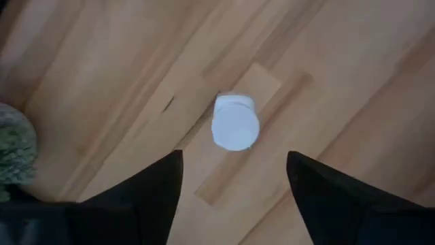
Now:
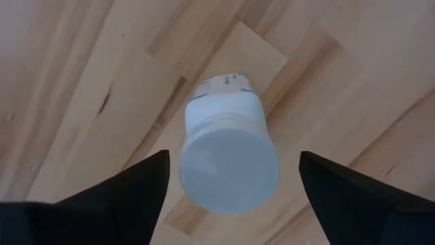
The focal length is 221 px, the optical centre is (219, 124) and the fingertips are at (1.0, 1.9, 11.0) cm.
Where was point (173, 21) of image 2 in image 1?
[218, 59]
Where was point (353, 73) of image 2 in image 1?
[320, 95]
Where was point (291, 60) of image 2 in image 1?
[283, 84]
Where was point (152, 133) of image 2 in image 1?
[195, 126]
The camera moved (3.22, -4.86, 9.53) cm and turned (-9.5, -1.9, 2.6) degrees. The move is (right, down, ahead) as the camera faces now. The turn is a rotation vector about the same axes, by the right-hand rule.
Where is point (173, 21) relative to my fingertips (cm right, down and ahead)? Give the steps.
Match in image 1: (218, 59)
Lens distortion: small
Without the rotation = (218, 59) rotated by (9.5, 1.9, -2.6) degrees = (222, 17)
Disparity in x = 222 - 173 = 49 px
Pixels from centre = 222 - 219 = 3 px
Depth = (focal length * move right - pixels from centre * move ahead) / disparity = (221 * 3.22 - 3 * 9.53) / 49 = (711.62 - 28.59) / 49 = 683.03 / 49 = 13.9 cm
Right of the camera = (x - centre x) * depth / focal length = (173 - 219) * 13.9 / 221 = -2.9 cm
Down from the camera = (y - centre y) * depth / focal length = (21 - 124) * 13.9 / 221 = -6.5 cm
Offset = (right, down, depth) - fingertips = (-2.9, -6.5, 13.9) - (1.0, 1.9, 11.0) = (-3.9, -8.4, 2.9) cm
Would closing now pinch that exact spot? no
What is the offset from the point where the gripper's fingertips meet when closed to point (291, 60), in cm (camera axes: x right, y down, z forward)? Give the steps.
Match in image 1: (283, 84)
Lens distortion: small
Without the rotation = (283, 84) rotated by (9.5, 1.9, -2.6) degrees = (291, 41)
Disparity in y = 41 - 60 = -19 px
Pixels from centre = 41 - 124 = -83 px
Depth = (focal length * move down - pixels from centre * move ahead) / disparity = (221 * (-4.86) - (-83) * 9.53) / (-19) = (-1074.06 - (-790.99)) / (-19) = -283.07 / (-19) = 14.9 cm
Right of the camera = (x - centre x) * depth / focal length = (291 - 219) * 14.9 / 221 = 4.9 cm
Down from the camera = (y - centre y) * depth / focal length = (60 - 124) * 14.9 / 221 = -4.3 cm
Offset = (right, down, depth) - fingertips = (4.9, -4.3, 14.9) - (1.0, 1.9, 11.0) = (3.9, -6.2, 3.9) cm
Would closing now pinch that exact spot? no
